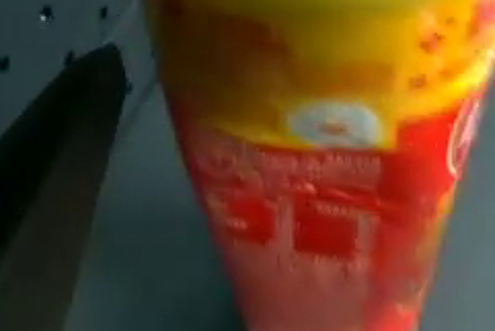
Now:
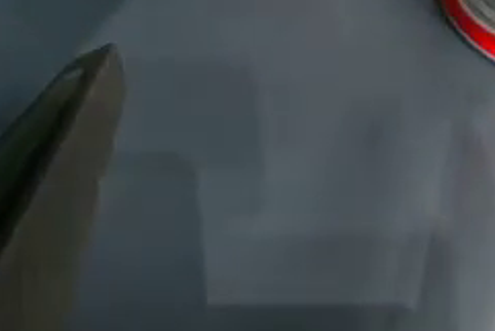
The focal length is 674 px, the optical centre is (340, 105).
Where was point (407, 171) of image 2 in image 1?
out of view
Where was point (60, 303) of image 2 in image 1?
on the gripper
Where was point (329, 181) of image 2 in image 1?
out of view
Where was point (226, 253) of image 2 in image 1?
out of view
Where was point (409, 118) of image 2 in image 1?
out of view
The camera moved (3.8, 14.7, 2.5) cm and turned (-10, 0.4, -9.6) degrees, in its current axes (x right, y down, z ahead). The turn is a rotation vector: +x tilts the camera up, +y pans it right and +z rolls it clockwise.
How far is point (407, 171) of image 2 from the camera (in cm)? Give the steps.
Same point in image 1: out of view, so can't triangulate
Estimated depth ~ 17.9 cm
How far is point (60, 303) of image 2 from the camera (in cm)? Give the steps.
Same point in image 1: it moves with the camera, so can't triangulate
Estimated depth ~ 9.5 cm
